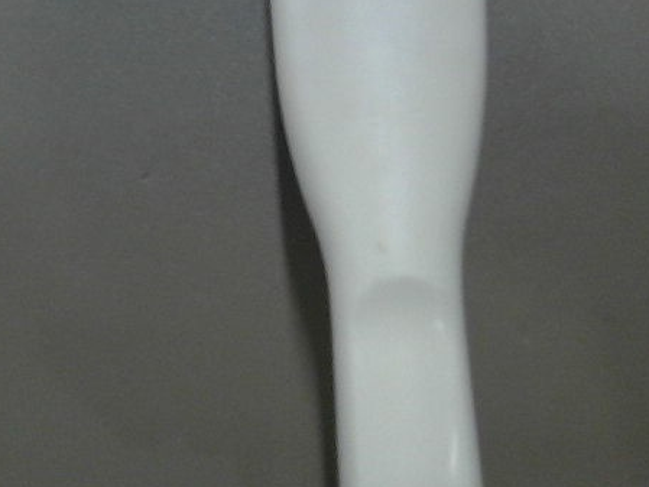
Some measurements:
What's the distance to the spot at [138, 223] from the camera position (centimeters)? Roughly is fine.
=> I'd say 18 cm.
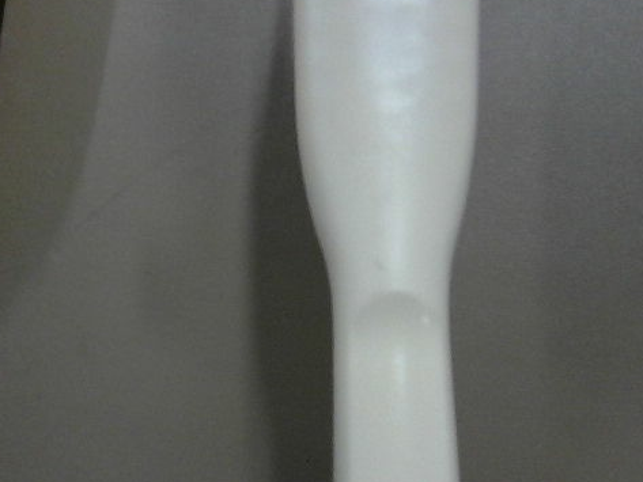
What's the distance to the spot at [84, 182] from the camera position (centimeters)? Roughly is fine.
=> I'd say 27 cm.
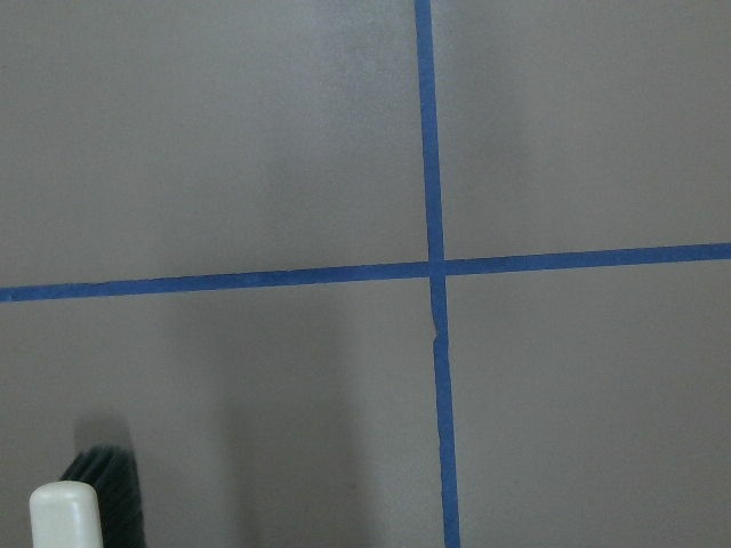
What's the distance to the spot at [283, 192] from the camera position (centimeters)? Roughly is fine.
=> I'd say 34 cm.
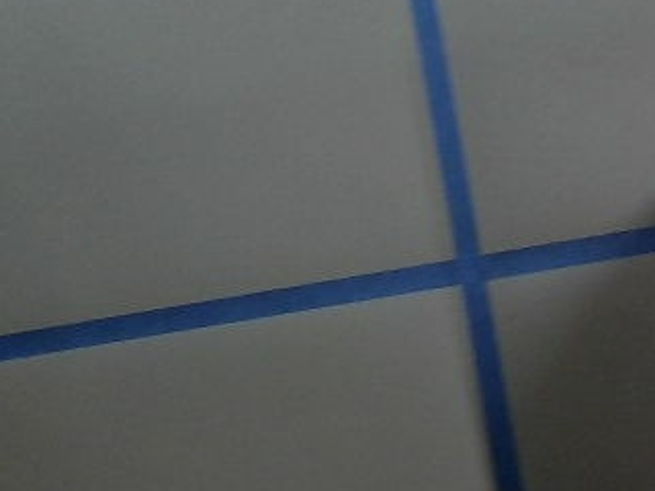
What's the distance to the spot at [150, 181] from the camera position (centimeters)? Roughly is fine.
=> I'd say 37 cm.
